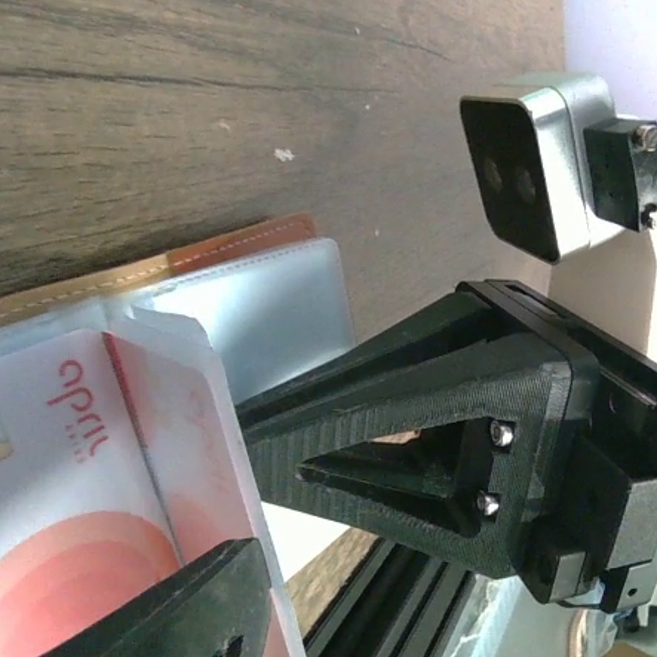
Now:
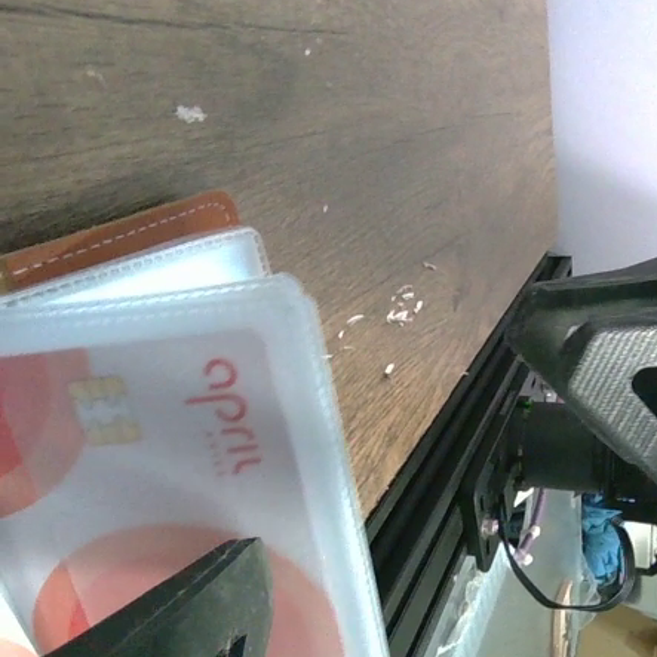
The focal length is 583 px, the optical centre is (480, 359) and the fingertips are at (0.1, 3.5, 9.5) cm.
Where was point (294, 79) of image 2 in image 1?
[357, 128]
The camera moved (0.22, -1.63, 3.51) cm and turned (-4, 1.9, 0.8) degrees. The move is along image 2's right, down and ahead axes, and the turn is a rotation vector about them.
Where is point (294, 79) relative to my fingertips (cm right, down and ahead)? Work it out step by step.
In image 1: (357, 128)
Lens distortion: small
With the camera's turn undone = (357, 128) rotated by (4, -1.9, -0.8) degrees = (329, 79)
Disparity in x = 329 - 294 = 35 px
Pixels from centre = 329 - 480 = -151 px
Depth = (focal length × move right - pixels from centre × move ahead) / disparity = (583 × 0.22 - (-151) × 3.51) / 35 = (128.26 - (-530.01)) / 35 = 658.27 / 35 = 18.8 cm
Right of the camera = (x - centre x) × depth / focal length = (294 - 480) × 18.8 / 583 = -6.0 cm
Down from the camera = (y - centre y) × depth / focal length = (79 - 359) × 18.8 / 583 = -9.0 cm
Offset = (right, down, depth) - fingertips = (-6.0, -9.0, 18.8) - (0.1, 3.5, 9.5) = (-6.1, -12.5, 9.3) cm
Is that point where the fingertips would close? no
